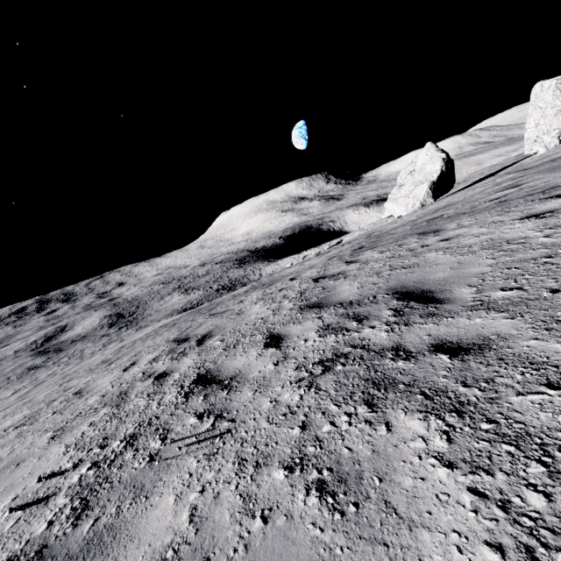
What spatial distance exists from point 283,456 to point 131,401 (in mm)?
2928

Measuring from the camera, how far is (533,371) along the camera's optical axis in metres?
1.70

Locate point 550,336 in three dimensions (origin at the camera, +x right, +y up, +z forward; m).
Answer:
(1.85, -0.38, 1.92)

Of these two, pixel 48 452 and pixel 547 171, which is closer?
pixel 48 452

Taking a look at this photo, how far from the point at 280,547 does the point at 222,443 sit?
3.32 feet

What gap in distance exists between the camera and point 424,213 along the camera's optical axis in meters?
15.2

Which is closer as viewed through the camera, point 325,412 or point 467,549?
point 467,549

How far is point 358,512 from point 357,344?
5.52 feet

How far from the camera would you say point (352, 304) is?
4.12 metres

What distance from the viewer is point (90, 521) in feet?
6.31

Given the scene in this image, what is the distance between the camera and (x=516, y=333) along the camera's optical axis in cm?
208

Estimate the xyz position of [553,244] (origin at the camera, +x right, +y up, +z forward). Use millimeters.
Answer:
(3283, 437, 3373)

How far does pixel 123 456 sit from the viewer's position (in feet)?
8.39

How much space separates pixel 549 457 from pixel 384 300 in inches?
103

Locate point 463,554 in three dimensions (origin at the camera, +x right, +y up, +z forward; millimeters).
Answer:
(671, -1006, 1030)

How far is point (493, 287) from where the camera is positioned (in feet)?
9.55

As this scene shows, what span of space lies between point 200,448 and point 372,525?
1468mm

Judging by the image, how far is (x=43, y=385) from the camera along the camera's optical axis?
651 inches

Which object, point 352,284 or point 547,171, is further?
point 547,171

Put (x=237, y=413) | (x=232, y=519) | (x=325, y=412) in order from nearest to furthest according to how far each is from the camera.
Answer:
(x=232, y=519) < (x=325, y=412) < (x=237, y=413)

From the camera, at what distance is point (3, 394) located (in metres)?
36.8

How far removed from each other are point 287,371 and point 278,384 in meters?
0.16

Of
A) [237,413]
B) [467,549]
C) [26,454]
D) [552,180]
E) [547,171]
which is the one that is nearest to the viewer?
[467,549]
